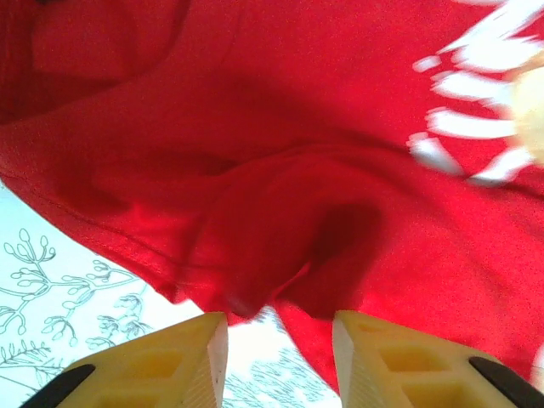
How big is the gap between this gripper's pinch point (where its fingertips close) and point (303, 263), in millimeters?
57

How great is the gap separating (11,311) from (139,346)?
12.8cm

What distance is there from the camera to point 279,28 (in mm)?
134

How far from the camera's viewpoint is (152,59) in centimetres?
12.9

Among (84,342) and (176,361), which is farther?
(84,342)

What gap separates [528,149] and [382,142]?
2.86 inches

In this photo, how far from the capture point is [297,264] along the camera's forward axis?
148 mm

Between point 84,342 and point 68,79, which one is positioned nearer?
point 68,79

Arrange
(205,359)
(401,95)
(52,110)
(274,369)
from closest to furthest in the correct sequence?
(205,359) < (52,110) < (401,95) < (274,369)

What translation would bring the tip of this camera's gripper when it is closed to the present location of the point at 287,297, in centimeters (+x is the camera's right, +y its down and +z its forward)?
(0.4, 0.7, 5.4)

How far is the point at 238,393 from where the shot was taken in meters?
0.173

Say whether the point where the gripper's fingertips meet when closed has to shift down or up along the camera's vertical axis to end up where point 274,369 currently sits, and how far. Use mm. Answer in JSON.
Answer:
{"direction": "down", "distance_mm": 52}

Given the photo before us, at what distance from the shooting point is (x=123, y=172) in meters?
0.134

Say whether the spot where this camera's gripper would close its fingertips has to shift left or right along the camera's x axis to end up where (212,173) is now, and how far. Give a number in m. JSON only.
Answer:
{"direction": "left", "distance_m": 0.029}

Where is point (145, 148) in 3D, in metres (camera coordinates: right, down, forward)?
(-0.053, -0.023, 0.136)

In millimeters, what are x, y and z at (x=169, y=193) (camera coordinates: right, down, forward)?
(-44, -5, 137)

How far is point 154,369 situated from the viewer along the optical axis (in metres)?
0.072

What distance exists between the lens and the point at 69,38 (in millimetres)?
124

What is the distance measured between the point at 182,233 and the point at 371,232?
83 mm

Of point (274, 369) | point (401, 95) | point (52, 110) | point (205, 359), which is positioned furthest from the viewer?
point (274, 369)

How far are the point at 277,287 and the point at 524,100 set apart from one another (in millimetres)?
144

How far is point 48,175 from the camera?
0.123 m

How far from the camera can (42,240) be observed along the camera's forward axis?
0.493ft

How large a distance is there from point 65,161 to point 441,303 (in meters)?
0.180

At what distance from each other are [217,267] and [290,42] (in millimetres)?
101

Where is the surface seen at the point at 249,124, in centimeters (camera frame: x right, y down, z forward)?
(-1.1, -3.4, 14.2)

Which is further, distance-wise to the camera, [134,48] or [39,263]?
[39,263]
